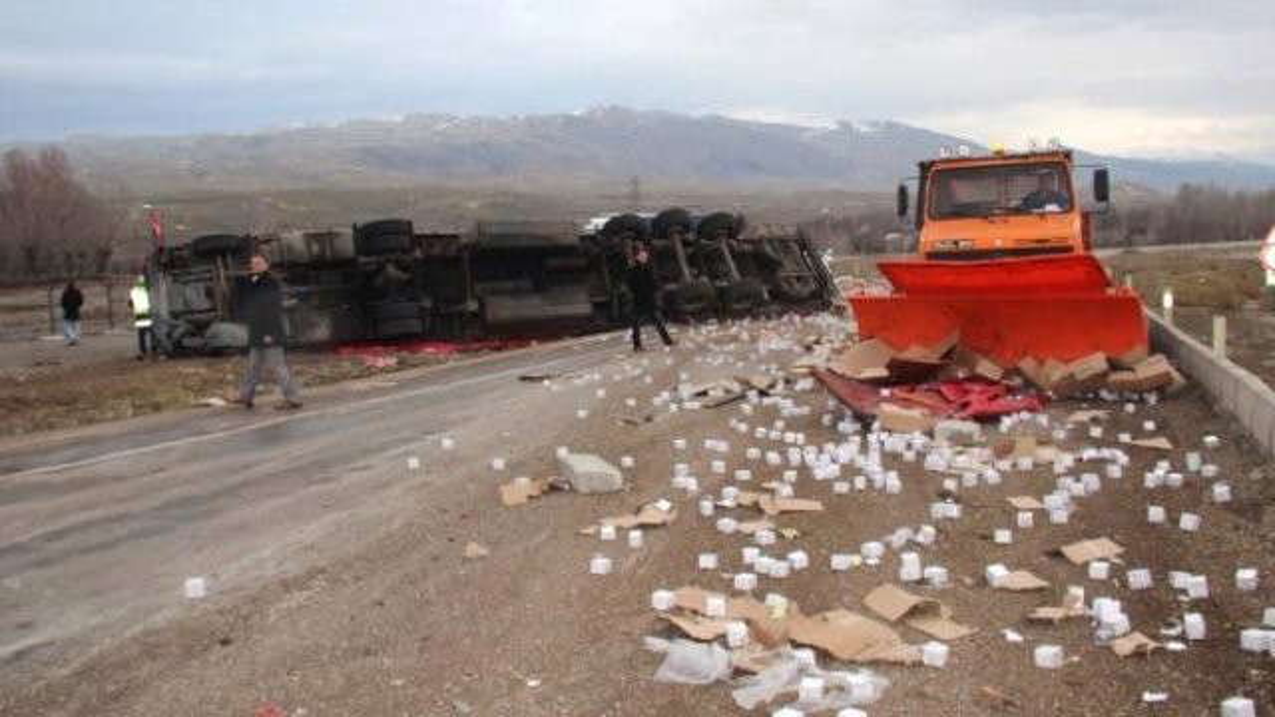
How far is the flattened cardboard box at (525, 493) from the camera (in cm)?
920.3
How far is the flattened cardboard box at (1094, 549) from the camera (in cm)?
711.3
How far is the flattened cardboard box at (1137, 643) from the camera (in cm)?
566.0
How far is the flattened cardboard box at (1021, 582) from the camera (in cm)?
661.7
